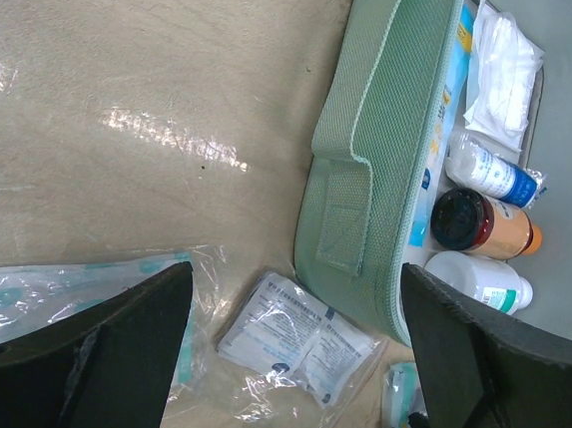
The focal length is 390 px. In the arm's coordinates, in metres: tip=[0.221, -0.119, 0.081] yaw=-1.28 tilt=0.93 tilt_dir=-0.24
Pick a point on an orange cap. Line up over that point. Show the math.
Orange cap: at (537, 237)
Where the gripper would land: (225, 244)
Gap right in the image ≈ 0.243 m
Gap up in the image ≈ -0.012 m
Image right, in the arm's axes = (cos(yaw), sin(yaw)) = (cos(-1.28), sin(-1.28)) = (0.287, -0.958)
Image up, in the arm's axes = (-sin(yaw), cos(yaw)) = (0.958, 0.287)
Move = gap right × image right + gap up × image up = 0.243 × (0.287, -0.958) + (-0.012) × (0.958, 0.287) = (0.058, -0.236) m
New position = tip + move = (0.221, -0.119) + (0.058, -0.236) = (0.279, -0.355) m
Length of the move = √(0.058² + (-0.236)²) = 0.243 m
Already lined up (within 0.02 m)? 0.243 ≥ 0.02, so no
